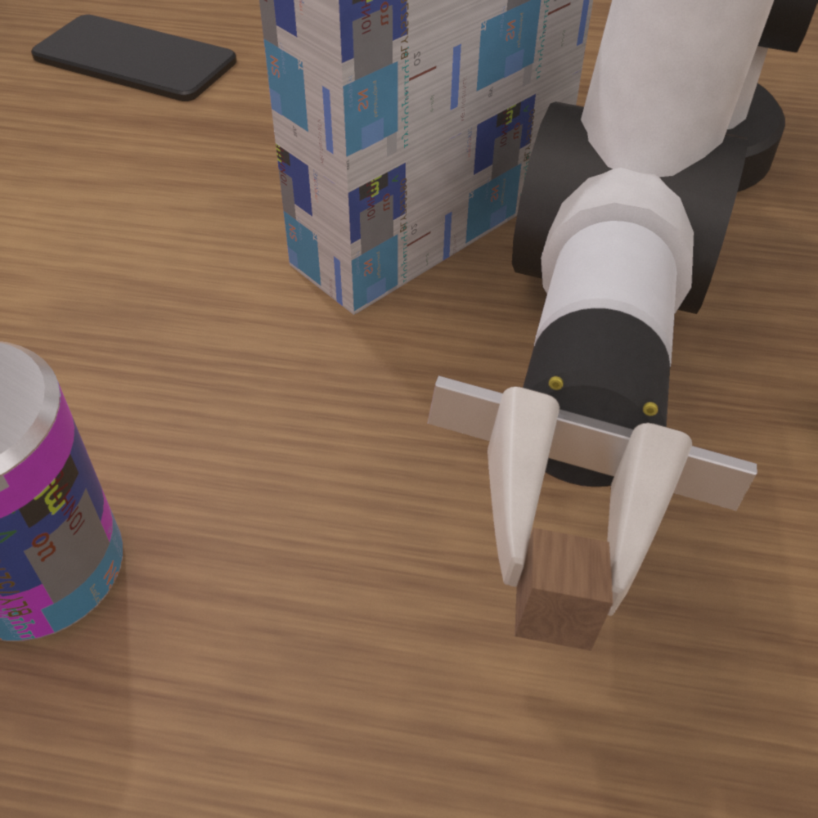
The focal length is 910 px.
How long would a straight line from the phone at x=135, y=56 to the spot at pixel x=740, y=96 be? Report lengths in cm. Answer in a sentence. The Euclidean distance from the phone at x=135, y=56 to the spot at pixel x=740, y=96 measures 43.4 cm.
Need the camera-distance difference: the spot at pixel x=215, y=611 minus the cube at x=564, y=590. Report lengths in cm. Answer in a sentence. How much farther the spot at pixel x=215, y=611 is than the cube at x=564, y=590 from the camera: 12.8 cm.
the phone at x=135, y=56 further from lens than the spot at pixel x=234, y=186 yes
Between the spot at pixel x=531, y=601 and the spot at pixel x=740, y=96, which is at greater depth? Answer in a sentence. In this photo, of the spot at pixel x=531, y=601 and the spot at pixel x=740, y=96, the more distant one is the spot at pixel x=740, y=96.
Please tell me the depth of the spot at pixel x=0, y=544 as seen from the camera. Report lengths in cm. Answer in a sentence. The distance from the camera to the spot at pixel x=0, y=544 is 32.8 cm.
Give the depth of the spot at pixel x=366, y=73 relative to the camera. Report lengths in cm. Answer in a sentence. Seen from the camera, the spot at pixel x=366, y=73 lies at a depth of 41.4 cm.
